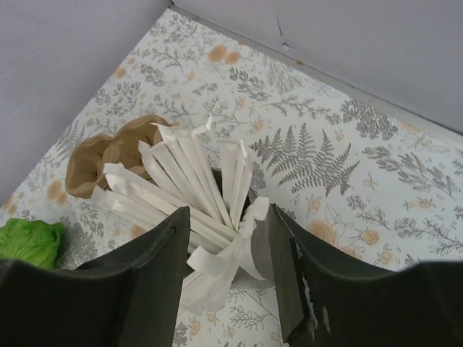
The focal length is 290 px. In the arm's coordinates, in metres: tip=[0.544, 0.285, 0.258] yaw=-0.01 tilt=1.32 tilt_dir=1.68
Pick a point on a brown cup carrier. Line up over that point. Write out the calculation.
Brown cup carrier: at (100, 150)
Spot straight below the gripper: (247, 224)
Error right in the image: about -0.333 m
Error up in the image: about 0.204 m
Image right, in the arm's axes = (cos(yaw), sin(yaw)) = (cos(-0.01), sin(-0.01)) = (1.000, -0.010)
Image up, in the arm's axes = (-sin(yaw), cos(yaw)) = (0.010, 1.000)
Move = error right * image right + error up * image up = -0.333 * (1.000, -0.010) + 0.204 * (0.010, 1.000) = (-0.331, 0.207) m
Goal = tip + move = (0.544, 0.285) + (-0.331, 0.207) = (0.213, 0.492) m
Length of the move = sqrt((-0.331)^2 + 0.207^2) = 0.390 m
Lined up to begin with (within 0.02 m)? 0.390 >= 0.02, so no
